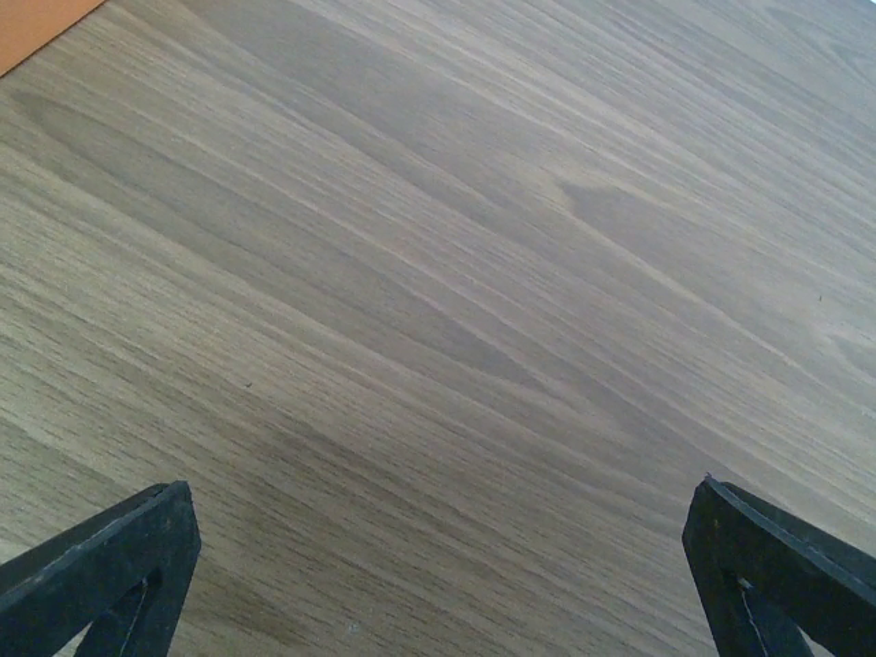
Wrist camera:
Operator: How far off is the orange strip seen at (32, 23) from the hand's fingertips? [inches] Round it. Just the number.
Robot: 7
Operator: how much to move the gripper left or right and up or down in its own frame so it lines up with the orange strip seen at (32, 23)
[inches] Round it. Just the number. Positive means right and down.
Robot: -4, -3
